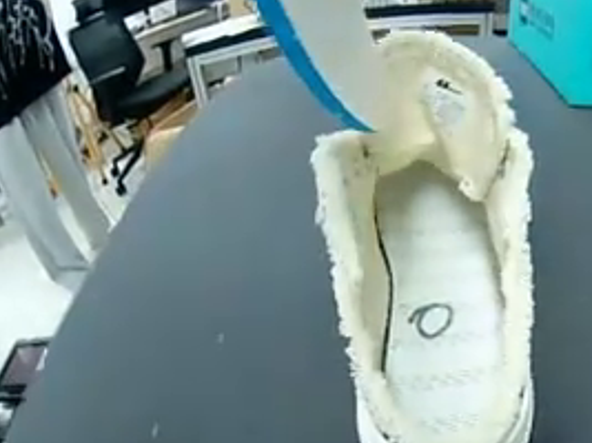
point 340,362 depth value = 23.3 cm.
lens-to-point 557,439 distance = 16.1 cm.
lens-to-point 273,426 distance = 21.2 cm.
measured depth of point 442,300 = 20.2 cm.
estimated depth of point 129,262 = 37.9 cm.
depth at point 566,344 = 20.0 cm.
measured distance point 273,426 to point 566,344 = 15.6 cm.
